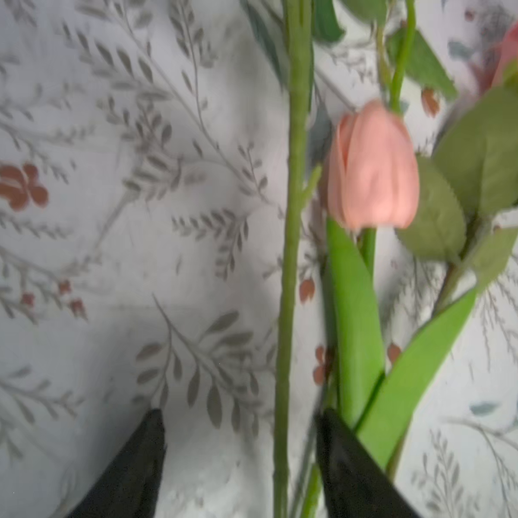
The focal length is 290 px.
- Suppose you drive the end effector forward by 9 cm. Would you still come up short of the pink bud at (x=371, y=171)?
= No
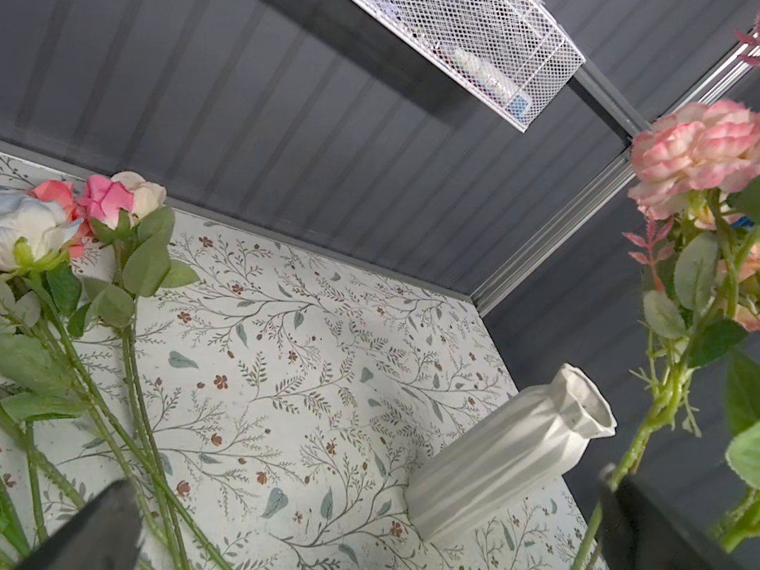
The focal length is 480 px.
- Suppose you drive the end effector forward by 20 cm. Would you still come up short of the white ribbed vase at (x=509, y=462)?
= Yes
